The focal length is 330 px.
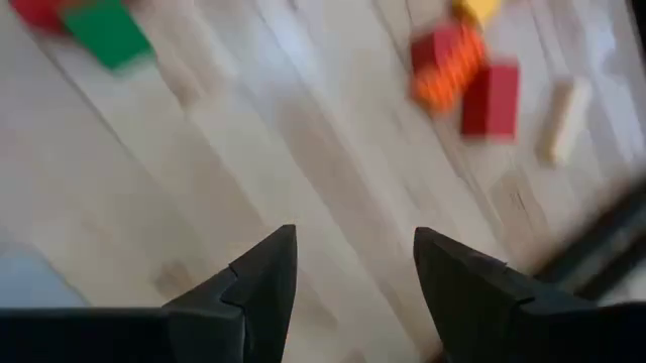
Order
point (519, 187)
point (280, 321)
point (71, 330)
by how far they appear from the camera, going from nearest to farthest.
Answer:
point (71, 330) → point (280, 321) → point (519, 187)

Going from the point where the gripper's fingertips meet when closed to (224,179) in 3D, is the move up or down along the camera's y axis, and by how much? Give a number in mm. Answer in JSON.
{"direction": "up", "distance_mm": 21}

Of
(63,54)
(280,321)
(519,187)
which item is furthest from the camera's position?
(519,187)

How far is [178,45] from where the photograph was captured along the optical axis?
0.694ft

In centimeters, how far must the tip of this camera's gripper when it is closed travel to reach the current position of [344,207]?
15.1

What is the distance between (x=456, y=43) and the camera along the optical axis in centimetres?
23.9

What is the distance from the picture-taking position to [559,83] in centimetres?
30.7

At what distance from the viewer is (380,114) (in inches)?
10.18

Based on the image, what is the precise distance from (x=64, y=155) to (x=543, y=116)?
0.383 m

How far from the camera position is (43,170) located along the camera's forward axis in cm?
19.9

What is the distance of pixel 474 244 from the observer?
0.302 metres

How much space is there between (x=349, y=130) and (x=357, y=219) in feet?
0.232

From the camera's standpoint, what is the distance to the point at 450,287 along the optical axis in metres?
0.080

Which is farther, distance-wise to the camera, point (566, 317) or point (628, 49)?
point (628, 49)

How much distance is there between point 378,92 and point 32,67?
0.222m

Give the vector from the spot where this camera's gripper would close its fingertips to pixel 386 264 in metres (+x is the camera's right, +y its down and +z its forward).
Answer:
(0.037, 0.050, 0.168)

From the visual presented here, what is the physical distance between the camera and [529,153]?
30.7 centimetres

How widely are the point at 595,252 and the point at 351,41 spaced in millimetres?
316

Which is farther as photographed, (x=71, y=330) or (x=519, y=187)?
(x=519, y=187)

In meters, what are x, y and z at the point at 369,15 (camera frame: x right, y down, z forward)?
(0.030, -0.126, 0.246)

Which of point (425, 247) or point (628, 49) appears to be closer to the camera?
point (425, 247)

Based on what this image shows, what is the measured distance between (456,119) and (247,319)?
263mm

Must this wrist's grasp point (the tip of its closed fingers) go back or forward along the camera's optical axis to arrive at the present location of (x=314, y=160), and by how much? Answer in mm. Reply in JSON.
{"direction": "forward", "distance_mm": 139}

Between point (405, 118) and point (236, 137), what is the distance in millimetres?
133

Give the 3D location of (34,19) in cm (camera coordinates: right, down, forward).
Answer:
(-15.5, -8.6, 17.0)

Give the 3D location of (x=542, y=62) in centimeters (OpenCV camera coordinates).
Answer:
(19.4, -11.1, 29.8)

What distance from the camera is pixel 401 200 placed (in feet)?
0.899
